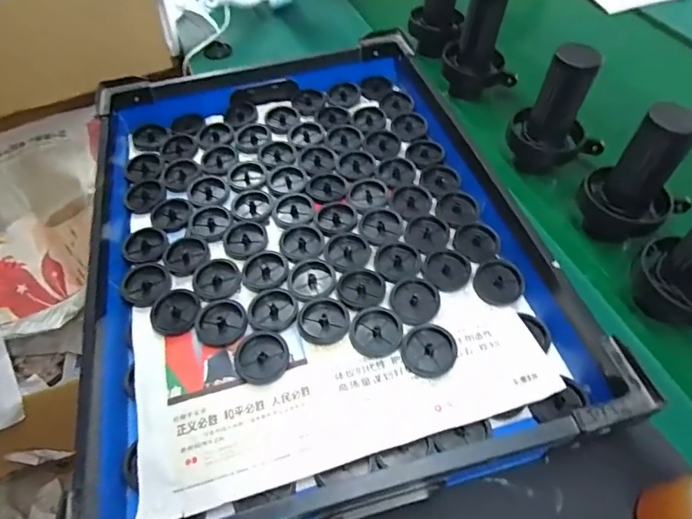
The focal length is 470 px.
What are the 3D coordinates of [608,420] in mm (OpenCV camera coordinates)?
(198, 122, 357)

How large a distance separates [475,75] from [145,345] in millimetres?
635

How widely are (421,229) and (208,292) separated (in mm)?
256

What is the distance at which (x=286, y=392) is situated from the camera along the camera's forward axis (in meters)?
0.45

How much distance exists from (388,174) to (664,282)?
337 mm

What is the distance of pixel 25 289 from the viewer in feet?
3.15

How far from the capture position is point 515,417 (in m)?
0.43

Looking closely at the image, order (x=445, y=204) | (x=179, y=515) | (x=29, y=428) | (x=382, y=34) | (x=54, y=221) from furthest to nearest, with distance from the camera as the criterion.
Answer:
1. (x=54, y=221)
2. (x=29, y=428)
3. (x=382, y=34)
4. (x=445, y=204)
5. (x=179, y=515)

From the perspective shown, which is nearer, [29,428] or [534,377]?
[534,377]

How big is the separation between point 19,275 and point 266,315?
75.9 centimetres

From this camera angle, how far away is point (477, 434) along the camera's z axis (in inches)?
16.67

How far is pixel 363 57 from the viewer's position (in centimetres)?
74.4

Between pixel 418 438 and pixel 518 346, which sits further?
pixel 518 346

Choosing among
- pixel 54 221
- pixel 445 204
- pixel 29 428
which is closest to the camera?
pixel 445 204

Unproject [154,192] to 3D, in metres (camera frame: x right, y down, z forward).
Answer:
(-0.255, -0.090, 0.630)

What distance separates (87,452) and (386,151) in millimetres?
488

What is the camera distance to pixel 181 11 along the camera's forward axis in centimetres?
85.5

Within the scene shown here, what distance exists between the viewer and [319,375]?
18.03 inches

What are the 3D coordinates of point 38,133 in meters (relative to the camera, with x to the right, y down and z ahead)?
(-0.636, -0.259, 0.976)

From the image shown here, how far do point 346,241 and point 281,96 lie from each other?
310 mm

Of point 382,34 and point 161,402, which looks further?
point 382,34

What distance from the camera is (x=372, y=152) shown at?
65.6cm

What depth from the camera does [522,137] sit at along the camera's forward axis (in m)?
0.63
